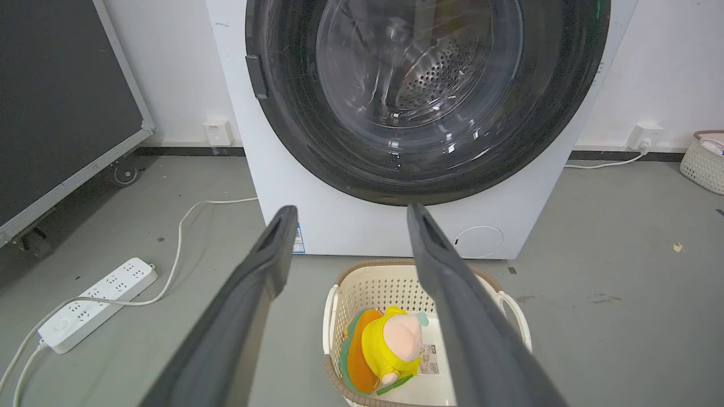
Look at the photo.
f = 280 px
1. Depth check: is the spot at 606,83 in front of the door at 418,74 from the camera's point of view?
No
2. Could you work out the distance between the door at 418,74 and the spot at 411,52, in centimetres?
3.6 centimetres
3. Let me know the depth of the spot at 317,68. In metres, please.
0.439 metres
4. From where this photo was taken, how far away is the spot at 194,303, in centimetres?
63.0 centimetres
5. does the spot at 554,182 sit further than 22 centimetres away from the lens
Yes
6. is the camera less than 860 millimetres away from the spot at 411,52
Yes
